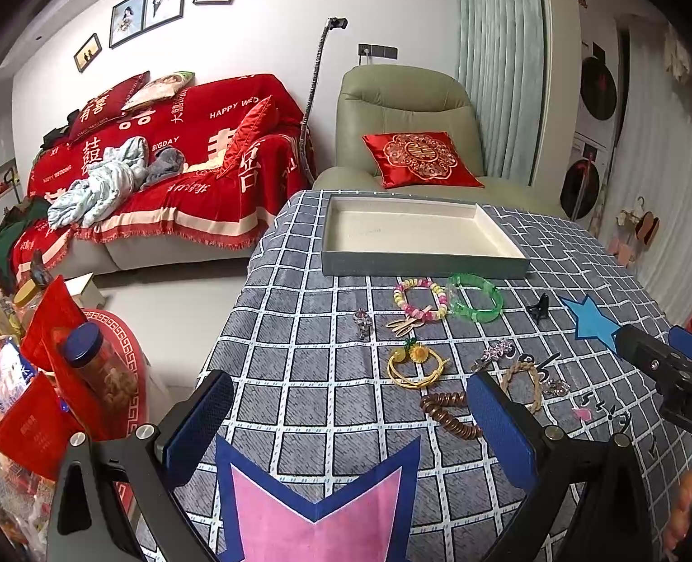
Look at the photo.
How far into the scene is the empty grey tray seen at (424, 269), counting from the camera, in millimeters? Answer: 337 mm
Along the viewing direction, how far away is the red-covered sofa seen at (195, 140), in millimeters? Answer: 1276 mm
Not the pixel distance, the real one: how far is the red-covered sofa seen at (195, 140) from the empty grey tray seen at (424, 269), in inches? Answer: 61.4 in
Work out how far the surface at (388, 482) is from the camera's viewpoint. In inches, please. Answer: 6.0 in
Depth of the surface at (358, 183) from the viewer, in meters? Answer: 0.866 m
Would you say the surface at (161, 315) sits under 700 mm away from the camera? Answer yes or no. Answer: No
